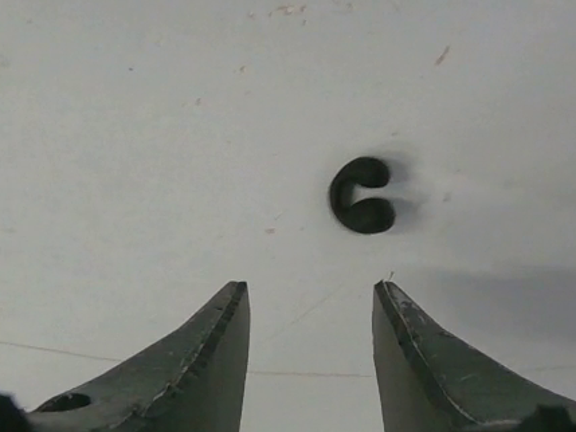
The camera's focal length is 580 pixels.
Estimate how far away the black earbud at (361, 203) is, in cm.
19.8
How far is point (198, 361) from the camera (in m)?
0.092
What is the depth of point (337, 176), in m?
0.199
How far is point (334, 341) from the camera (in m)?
0.215
